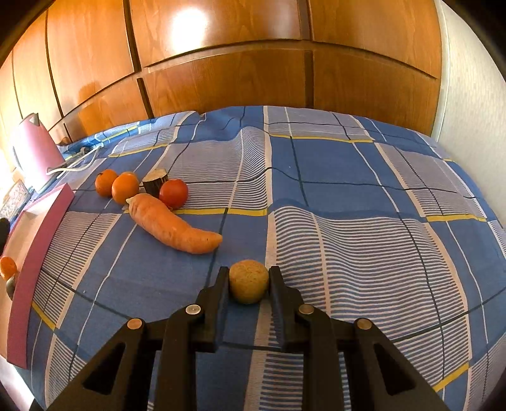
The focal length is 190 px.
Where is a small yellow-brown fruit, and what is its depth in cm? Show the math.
Location: (249, 285)
Endpoints: (248, 259), (248, 304)
Size in pixels = 304 - 259 = 45 px
Real size ~ 2.7 cm
Depth = focal length * real size / size in pixels = 190 * 2.7 / 45 = 11.4 cm
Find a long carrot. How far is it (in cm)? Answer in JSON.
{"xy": [172, 228], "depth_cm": 13.7}
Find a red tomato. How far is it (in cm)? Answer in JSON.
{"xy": [173, 193], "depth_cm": 17.0}
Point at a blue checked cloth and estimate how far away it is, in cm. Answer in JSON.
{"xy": [348, 196], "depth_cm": 17.0}
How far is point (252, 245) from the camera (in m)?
0.140
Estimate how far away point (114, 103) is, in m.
0.359
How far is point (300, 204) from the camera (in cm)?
16.1
